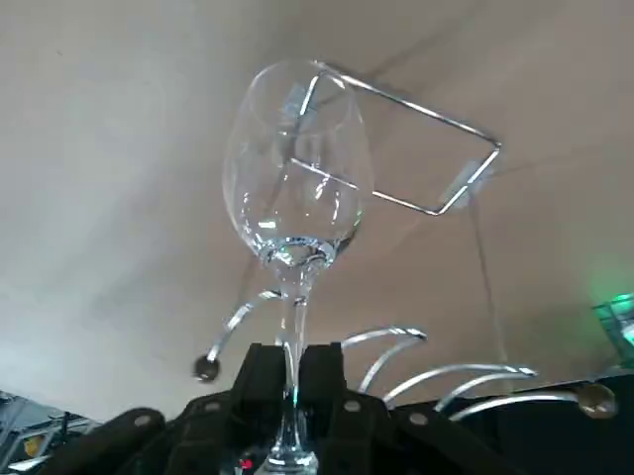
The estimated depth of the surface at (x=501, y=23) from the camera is 30.4 cm.
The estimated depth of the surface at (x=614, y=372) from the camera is 70.2 cm.
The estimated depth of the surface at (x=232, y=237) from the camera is 53.6 cm.
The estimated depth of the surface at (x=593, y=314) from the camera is 57.7 cm.
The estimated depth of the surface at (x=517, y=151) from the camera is 38.7 cm.
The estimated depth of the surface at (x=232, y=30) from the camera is 33.1 cm.
